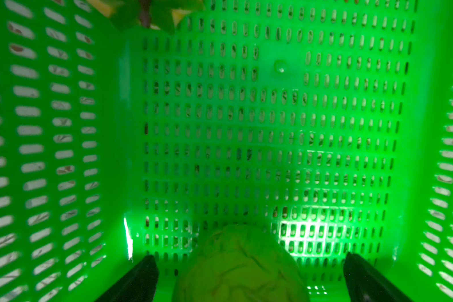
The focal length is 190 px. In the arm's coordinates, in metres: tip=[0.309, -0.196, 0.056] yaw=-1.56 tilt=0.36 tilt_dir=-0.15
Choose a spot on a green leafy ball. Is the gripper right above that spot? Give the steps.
Green leafy ball: pixel (241, 277)
Going straight down, the gripper lands at: (249, 267)
Offset right in the picture ≈ -0.004 m
Offset up in the picture ≈ 0.004 m
Picture right, in the arm's axes = (cos(yaw), sin(yaw)) = (cos(-1.56), sin(-1.56)) = (0.011, -1.000)
Picture up, in the arm's axes = (-sin(yaw), cos(yaw)) = (1.000, 0.011)
Move = offset right · picture right + offset up · picture up = -0.004 · (0.011, -1.000) + 0.004 · (1.000, 0.011) = (0.004, 0.004) m
Target = tip + move = (0.309, -0.196) + (0.004, 0.004) = (0.313, -0.192) m
Distance to move = √(0.004² + 0.004²) = 0.006 m
Lined up (within 0.02 m)? 0.006 < 0.02, so yes
